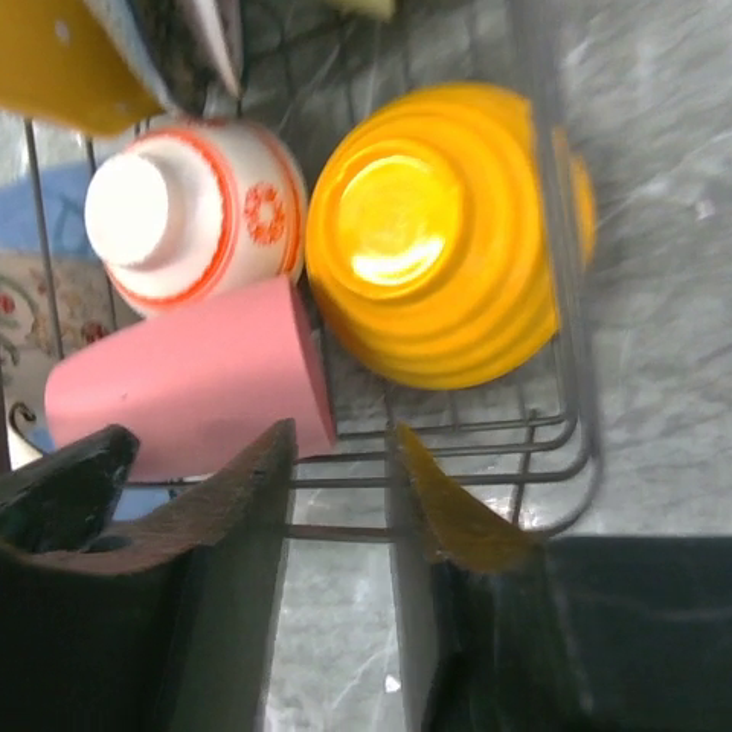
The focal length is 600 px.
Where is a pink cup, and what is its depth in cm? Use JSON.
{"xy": [203, 374], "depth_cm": 22.2}
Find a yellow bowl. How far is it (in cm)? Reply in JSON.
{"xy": [430, 275], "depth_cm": 20.7}
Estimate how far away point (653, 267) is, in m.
0.242
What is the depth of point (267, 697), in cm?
34.3
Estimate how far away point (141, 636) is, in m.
0.053
